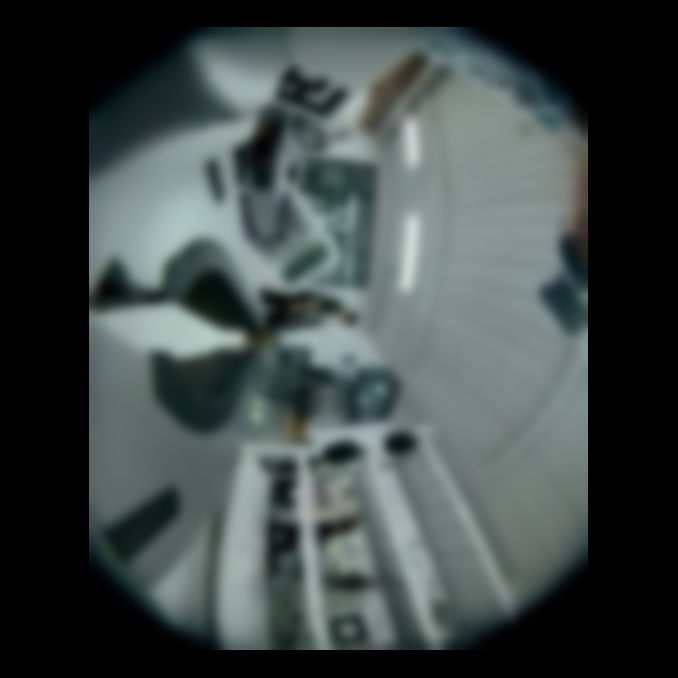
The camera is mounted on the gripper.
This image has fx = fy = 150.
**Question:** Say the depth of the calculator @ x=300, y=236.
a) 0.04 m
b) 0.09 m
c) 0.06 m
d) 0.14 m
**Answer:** d

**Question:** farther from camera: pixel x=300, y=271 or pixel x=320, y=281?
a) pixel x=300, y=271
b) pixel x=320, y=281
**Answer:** b

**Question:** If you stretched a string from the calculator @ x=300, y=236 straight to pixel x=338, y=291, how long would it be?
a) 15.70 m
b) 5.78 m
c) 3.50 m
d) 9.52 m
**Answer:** c

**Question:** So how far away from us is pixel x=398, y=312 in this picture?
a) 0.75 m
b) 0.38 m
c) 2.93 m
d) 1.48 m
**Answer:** c

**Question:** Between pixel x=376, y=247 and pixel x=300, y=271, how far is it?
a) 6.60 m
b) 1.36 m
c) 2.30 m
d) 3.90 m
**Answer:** d

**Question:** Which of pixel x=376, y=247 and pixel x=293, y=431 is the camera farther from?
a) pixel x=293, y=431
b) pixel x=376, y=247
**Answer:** a

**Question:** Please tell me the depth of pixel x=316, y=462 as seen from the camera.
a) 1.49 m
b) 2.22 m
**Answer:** a

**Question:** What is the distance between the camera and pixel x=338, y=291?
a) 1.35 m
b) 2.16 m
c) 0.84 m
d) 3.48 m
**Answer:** d

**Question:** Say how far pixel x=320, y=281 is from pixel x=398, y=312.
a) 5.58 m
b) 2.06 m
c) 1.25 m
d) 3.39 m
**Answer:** b

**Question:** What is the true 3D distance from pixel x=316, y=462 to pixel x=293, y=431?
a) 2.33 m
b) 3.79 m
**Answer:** b

